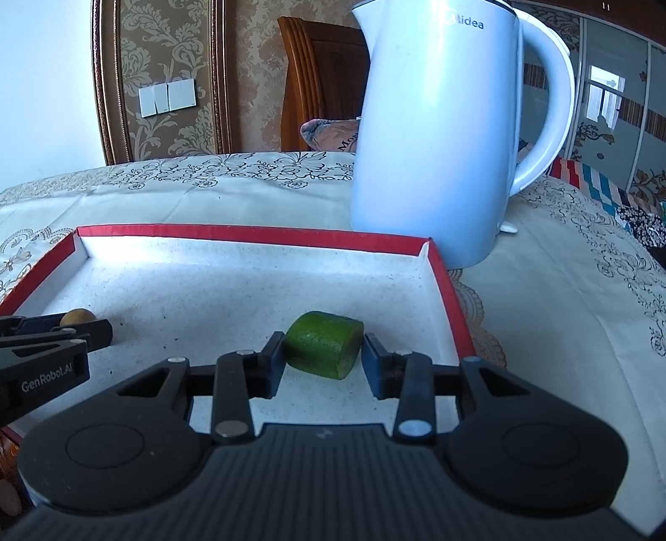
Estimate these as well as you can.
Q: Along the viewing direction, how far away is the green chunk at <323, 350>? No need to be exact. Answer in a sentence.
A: It's roughly 13 cm from the lens.
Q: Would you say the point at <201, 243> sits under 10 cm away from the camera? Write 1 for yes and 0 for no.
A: 0
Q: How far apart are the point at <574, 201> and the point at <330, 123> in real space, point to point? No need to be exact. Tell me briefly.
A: Estimated: 82 cm.
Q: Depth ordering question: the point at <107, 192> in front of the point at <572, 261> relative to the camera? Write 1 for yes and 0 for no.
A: 0
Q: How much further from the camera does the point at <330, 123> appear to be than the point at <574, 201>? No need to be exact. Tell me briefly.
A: About 57 cm further away.
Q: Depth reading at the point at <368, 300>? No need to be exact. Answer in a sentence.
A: I'd say 21 cm.
